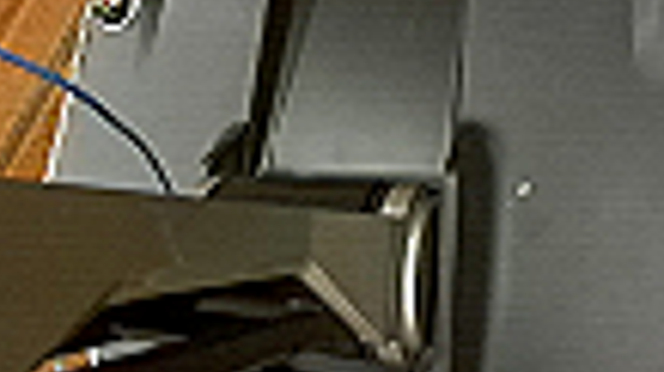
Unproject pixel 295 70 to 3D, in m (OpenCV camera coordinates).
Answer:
(-0.034, -0.111, 0.530)

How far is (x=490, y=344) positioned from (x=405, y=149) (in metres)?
0.168

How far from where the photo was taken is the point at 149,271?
0.180 metres

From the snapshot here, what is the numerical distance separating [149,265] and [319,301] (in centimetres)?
11.6

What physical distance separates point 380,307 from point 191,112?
302 mm

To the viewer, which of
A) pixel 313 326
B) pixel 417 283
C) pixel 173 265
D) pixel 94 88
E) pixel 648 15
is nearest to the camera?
pixel 173 265

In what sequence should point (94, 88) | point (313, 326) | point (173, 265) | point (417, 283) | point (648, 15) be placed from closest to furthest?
point (173, 265)
point (313, 326)
point (417, 283)
point (648, 15)
point (94, 88)

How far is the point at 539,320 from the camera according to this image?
370 mm

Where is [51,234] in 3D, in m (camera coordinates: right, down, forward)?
(-0.074, 0.013, 0.156)

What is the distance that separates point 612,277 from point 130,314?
300 mm

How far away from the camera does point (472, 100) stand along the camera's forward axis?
416mm

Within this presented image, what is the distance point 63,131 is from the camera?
23.42 inches

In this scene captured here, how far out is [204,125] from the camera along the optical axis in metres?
0.520

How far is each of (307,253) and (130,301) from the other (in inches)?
3.55

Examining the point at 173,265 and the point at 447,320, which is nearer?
the point at 173,265

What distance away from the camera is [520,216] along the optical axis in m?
0.387

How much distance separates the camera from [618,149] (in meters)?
0.375

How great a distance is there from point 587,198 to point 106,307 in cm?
31.7

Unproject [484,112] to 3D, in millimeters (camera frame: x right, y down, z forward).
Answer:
(117, -56, 411)

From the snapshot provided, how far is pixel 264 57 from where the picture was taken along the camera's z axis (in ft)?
1.699

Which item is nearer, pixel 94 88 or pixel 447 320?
pixel 447 320

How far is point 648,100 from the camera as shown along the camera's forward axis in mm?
374
